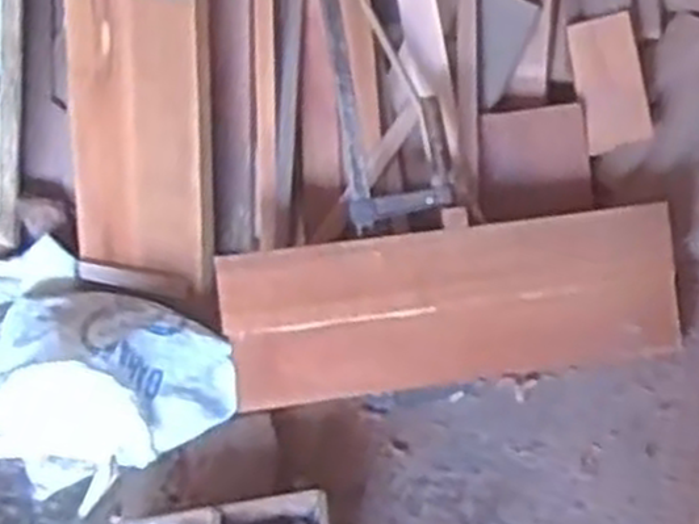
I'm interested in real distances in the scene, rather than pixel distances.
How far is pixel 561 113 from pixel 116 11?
69.9 cm

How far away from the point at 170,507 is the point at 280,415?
8.01 inches

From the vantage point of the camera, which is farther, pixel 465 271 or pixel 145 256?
pixel 145 256

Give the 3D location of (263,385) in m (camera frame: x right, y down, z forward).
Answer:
(-0.126, 0.181, 1.546)

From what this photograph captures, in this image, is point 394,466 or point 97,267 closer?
point 394,466

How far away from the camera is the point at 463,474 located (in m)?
1.515

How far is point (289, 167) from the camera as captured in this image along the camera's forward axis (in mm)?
1686

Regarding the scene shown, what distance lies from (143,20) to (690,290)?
926 mm

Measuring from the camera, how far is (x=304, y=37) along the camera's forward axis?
163.5cm

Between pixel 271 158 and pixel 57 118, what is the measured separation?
481 millimetres

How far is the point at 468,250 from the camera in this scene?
1.532 m

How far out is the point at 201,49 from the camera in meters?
1.543

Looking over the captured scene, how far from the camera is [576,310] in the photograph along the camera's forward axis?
1547 mm

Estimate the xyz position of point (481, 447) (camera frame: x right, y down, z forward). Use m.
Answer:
(0.196, 0.274, 1.536)

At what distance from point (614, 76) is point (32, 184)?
105.1 centimetres

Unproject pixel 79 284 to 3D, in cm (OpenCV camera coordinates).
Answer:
(-44.5, 3.6, 175.3)

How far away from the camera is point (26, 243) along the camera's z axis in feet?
6.134

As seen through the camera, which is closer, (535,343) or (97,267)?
(535,343)

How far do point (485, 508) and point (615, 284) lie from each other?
0.381 metres

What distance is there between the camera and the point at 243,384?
1.536 m

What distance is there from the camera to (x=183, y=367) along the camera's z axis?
1591 millimetres
